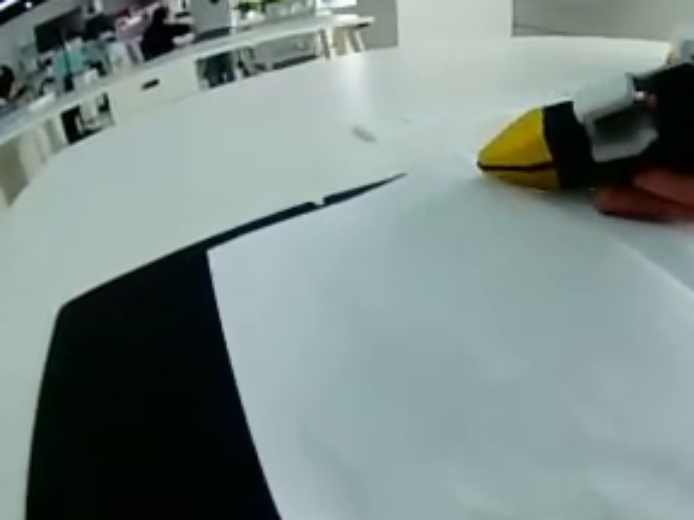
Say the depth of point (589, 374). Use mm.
160 mm
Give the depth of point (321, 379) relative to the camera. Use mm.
190 mm
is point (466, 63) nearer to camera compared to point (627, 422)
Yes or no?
no
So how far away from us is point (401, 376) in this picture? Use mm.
181 mm
